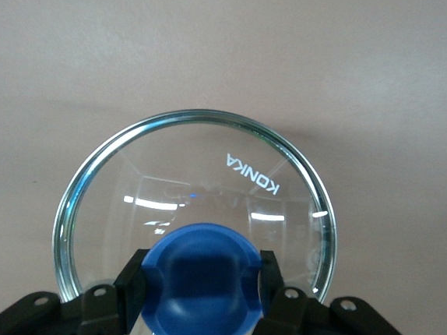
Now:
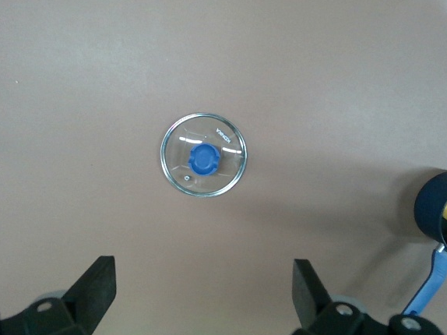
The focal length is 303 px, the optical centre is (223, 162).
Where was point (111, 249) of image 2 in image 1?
hidden
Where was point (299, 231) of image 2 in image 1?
[368, 255]
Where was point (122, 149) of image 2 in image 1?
[80, 153]
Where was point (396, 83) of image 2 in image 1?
out of view
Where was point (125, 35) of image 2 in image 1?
out of view
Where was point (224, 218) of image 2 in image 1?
hidden
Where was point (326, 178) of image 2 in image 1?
[410, 172]
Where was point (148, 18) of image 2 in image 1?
out of view
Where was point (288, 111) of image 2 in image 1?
[347, 67]
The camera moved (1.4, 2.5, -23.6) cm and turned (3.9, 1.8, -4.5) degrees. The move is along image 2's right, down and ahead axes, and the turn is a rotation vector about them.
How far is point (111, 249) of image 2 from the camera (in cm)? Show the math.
Same point in image 1: hidden, so can't triangulate
Depth by eye ≈ 63.4 cm
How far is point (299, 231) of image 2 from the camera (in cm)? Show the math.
Same point in image 1: (368, 255)
Lens distortion: small
With the camera's turn undone = (368, 255) rotated by (-3.9, -1.8, 4.5) degrees = (351, 288)
Shift in y = 288 - 231 = 57 px
Pixels from centre = 288 - 162 = 126 px
Depth = (focal length * move down - pixels from centre * move ahead) / shift = (303 * 2.5 - 126 * (-23.6)) / 57 = (757.5 - (-2973.6)) / 57 = 3731.1 / 57 = 65.5 cm
